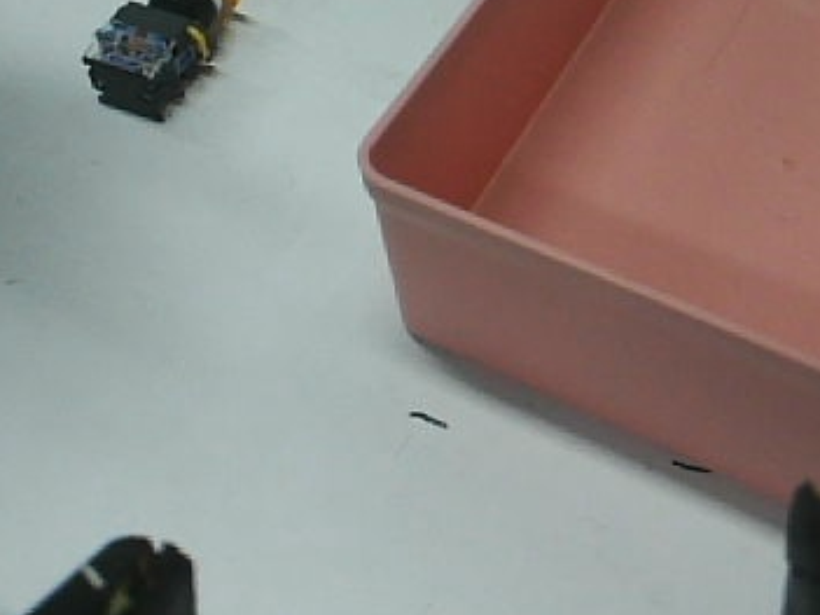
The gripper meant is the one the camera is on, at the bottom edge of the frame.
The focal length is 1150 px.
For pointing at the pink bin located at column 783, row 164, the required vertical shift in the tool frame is down.
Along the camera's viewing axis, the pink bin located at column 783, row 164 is 49.7 centimetres out.
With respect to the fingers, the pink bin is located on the right.
